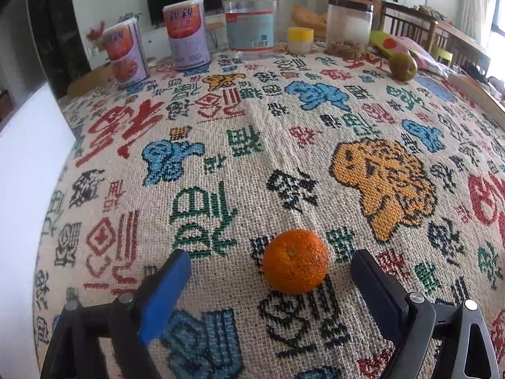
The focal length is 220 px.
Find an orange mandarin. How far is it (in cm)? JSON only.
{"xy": [294, 261], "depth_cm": 9.2}
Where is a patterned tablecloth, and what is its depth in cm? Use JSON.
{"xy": [235, 142], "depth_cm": 17.4}
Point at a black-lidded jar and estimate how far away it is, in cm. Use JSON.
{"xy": [348, 27], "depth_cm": 28.4}
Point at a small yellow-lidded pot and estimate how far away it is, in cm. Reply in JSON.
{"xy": [300, 40], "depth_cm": 30.4}
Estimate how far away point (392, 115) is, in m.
0.20
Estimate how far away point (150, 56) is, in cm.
190.5
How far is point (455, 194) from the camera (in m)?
0.14
